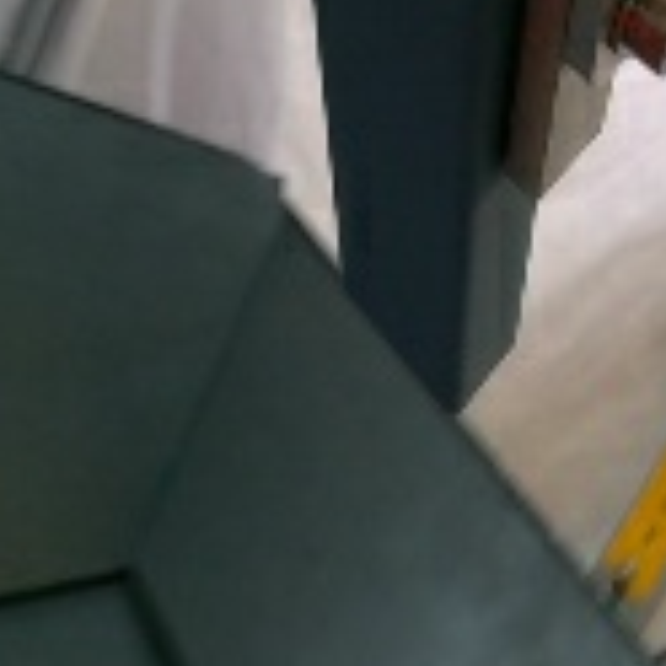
**Question:** Estimate how far from the lens the spot at column 464, row 502 is. I need it in cm.
**Answer:** ~52.3 cm

**Question:** Could you estimate how far the spot at column 24, row 384 is from the camera? I need it in cm.
**Answer:** ~46.7 cm

**Question:** distance the spot at column 480, row 174 and the spot at column 83, row 2
I need it in cm.
**Answer:** ~87.3 cm

**Question:** What's the distance to the spot at column 260, row 598 from the camera position? I need it in cm.
**Answer:** ~50.5 cm

**Question:** Give the depth of the spot at column 588, row 244 relative to the camera. I need it in cm.
**Answer:** ~59.1 cm

**Question:** How far from the camera would you say the spot at column 249, row 459 is? I need it in cm.
**Answer:** ~54.6 cm

